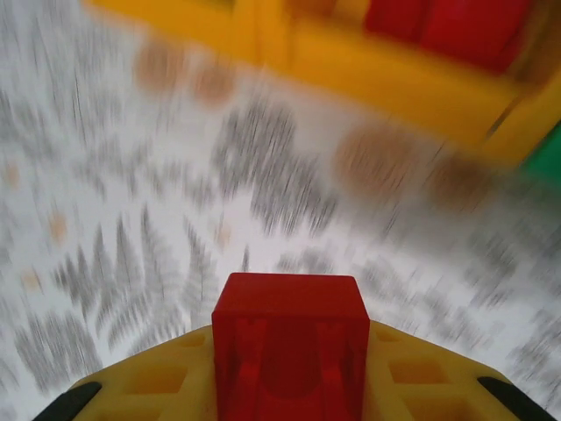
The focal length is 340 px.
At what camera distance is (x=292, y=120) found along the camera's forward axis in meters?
0.190

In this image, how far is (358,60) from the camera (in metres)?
0.138

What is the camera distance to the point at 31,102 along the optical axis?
0.800ft

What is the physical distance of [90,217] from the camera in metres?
0.226

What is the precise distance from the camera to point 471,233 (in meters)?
0.164

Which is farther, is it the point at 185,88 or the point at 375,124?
the point at 185,88

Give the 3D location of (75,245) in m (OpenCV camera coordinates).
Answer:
(-0.139, 0.023, 0.228)

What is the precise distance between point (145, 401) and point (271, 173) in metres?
0.146

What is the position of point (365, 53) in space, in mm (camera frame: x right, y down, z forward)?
(33, -62, 135)

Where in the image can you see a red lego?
(289, 338)

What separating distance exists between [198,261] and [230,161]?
62 mm

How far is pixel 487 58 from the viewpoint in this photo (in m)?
0.139

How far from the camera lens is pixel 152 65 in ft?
0.711

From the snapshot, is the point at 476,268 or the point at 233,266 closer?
the point at 476,268

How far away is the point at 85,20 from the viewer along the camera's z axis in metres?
0.233

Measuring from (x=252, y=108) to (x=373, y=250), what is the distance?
10.4 centimetres

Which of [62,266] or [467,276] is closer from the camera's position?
[467,276]

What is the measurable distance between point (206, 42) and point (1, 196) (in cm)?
20.0
